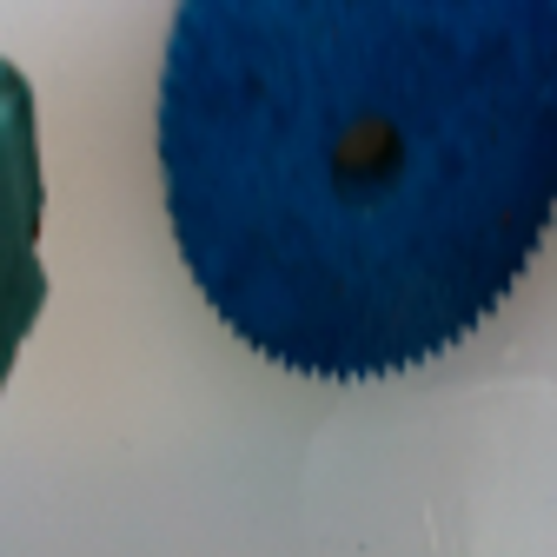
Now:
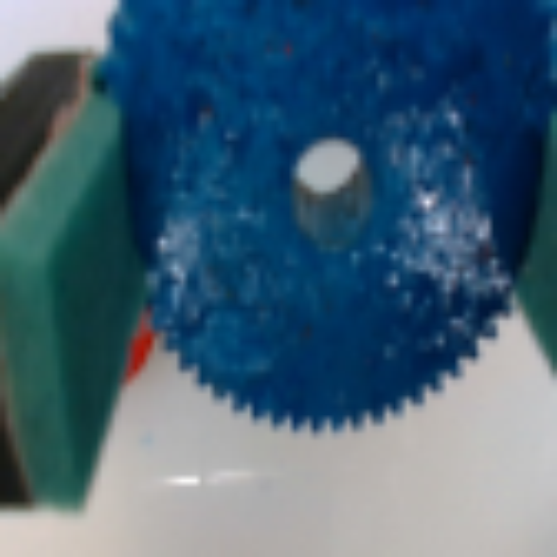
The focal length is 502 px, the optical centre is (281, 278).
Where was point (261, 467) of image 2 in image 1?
out of view
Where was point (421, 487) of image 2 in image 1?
out of view
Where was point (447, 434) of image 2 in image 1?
out of view
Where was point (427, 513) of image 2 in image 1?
out of view
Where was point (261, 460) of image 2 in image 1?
out of view
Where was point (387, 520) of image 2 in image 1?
out of view
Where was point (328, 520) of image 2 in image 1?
out of view
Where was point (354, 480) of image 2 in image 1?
out of view
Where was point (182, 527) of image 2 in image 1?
out of view
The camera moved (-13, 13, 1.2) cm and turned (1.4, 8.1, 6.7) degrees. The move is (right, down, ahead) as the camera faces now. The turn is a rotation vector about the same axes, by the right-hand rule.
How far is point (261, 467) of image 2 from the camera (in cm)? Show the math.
Same point in image 1: out of view, so can't triangulate
Depth ≈ 30.2 cm
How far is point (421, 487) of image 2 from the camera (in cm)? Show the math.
Same point in image 1: out of view, so can't triangulate
Depth ≈ 31.6 cm
